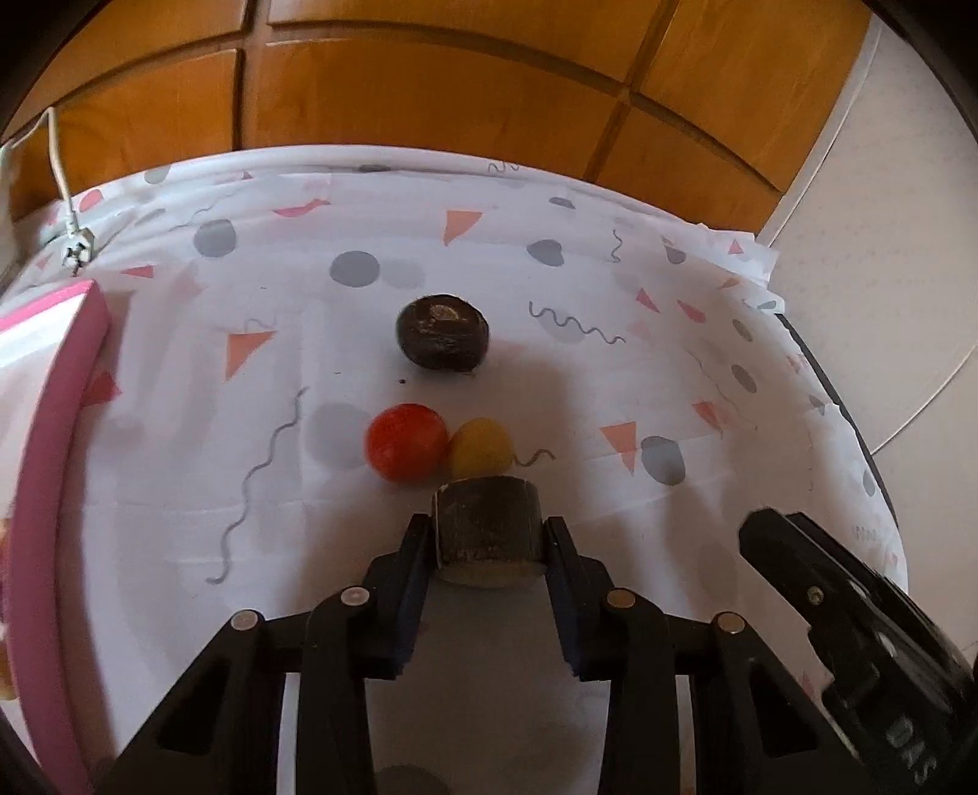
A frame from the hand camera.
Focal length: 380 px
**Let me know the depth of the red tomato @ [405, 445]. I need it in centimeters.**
12.3 cm

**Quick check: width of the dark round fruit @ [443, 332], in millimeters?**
43 mm

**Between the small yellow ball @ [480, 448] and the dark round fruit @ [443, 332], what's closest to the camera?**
the small yellow ball

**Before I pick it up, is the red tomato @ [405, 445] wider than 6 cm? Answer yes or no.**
no

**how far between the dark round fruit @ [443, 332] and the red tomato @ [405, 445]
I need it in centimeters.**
6.1 cm

